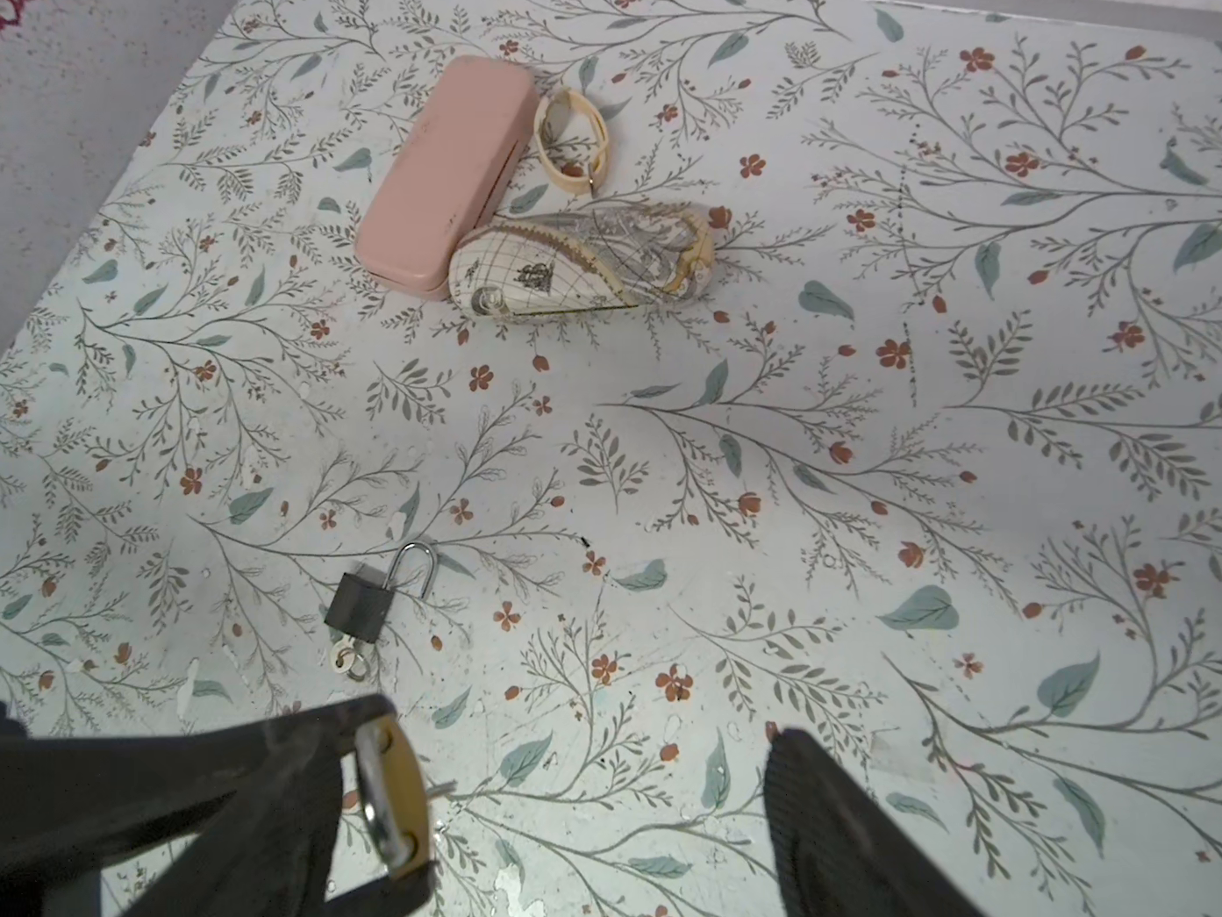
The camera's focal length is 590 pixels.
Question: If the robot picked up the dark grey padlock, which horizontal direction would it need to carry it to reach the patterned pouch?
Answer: Right.

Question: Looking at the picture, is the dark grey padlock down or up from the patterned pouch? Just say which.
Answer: Down.

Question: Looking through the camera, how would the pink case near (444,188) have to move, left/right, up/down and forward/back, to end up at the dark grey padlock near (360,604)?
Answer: Left by 3.8 cm, down by 23.9 cm and back by 5.1 cm.

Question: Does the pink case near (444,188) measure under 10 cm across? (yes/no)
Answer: Yes.

